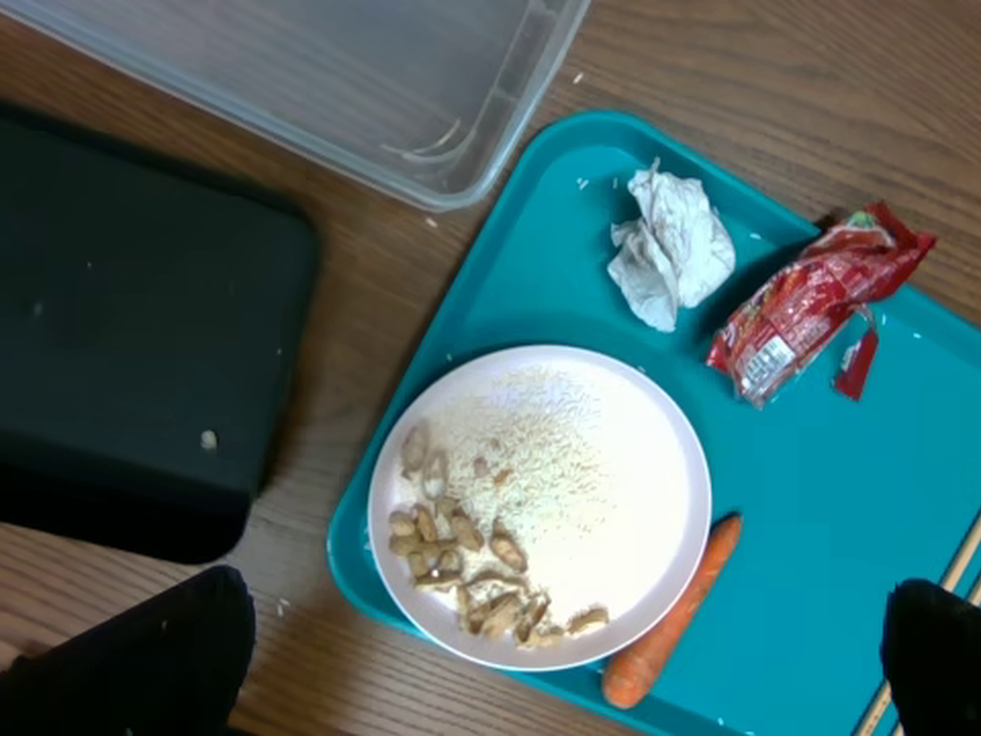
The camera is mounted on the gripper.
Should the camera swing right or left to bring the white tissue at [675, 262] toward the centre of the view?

right

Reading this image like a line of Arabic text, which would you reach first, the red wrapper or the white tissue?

the red wrapper

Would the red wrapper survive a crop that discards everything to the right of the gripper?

no

